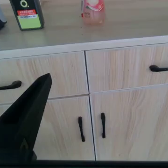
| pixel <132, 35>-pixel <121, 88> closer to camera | pixel <132, 35> |
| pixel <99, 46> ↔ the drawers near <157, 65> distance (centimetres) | 16 |
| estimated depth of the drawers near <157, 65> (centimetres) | 38 |
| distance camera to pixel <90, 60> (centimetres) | 35 |
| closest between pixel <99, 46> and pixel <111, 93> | pixel <99, 46> |
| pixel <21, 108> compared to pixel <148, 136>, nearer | pixel <21, 108> |
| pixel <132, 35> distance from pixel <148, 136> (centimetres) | 46 |
